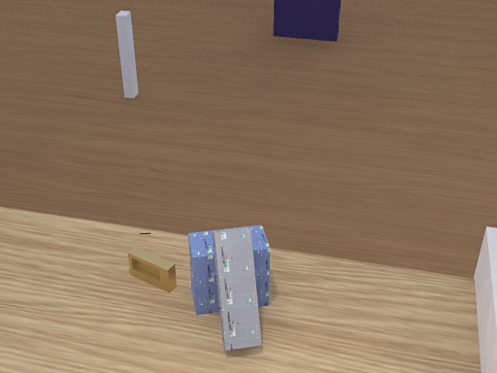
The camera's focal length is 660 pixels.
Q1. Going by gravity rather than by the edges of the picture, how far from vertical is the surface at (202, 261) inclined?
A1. 1°

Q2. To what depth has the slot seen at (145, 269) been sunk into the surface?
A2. 1.0 centimeters

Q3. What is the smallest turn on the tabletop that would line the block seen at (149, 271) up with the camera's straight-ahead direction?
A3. 58°

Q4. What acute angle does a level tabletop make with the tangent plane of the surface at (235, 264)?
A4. 60°

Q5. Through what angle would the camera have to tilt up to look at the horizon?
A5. 33°

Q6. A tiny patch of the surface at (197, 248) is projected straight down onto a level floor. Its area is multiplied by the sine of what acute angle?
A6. 89°

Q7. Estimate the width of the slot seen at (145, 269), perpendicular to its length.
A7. 2.8 centimeters

